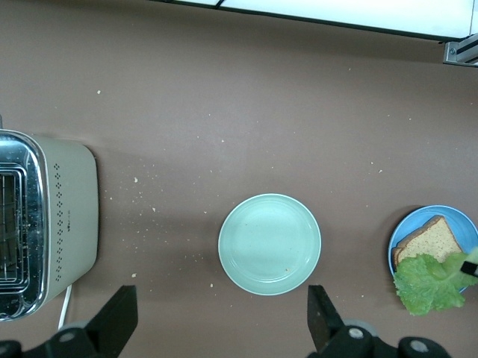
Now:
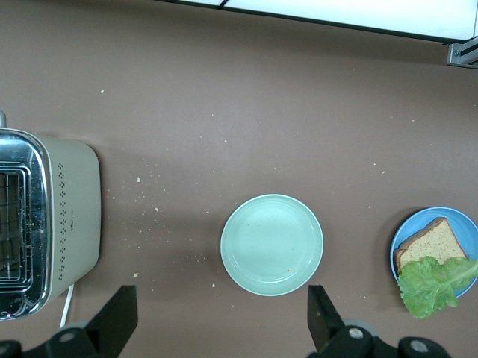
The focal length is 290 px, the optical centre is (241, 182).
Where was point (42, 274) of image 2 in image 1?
[39, 275]
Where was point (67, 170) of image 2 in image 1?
[63, 171]
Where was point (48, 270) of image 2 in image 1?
[44, 271]
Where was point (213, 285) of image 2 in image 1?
[212, 285]
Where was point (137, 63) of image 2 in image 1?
[133, 64]
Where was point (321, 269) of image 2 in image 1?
[319, 268]
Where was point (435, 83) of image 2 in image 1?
[431, 81]
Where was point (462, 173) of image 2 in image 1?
[459, 171]
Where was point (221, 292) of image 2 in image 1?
[219, 292]
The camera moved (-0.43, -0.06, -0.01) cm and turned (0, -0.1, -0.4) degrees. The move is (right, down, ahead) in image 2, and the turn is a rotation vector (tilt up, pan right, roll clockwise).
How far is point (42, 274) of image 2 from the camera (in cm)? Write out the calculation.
Match in image 1: (39, 275)
Lens distortion: small
Without the rotation = (39, 275) rotated by (0, 0.1, 0.4) degrees = (39, 273)
Parallax in x = 39 - 42 = -3 px, too small to triangulate
Depth by eye ≈ 37.1 cm
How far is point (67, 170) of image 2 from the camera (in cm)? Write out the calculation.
Match in image 1: (63, 171)
Lens distortion: small
Without the rotation = (63, 171) rotated by (0, 0.1, 0.4) degrees = (64, 170)
Parallax in x = 64 - 67 = -3 px, too small to triangulate
Depth by eye ≈ 41.4 cm
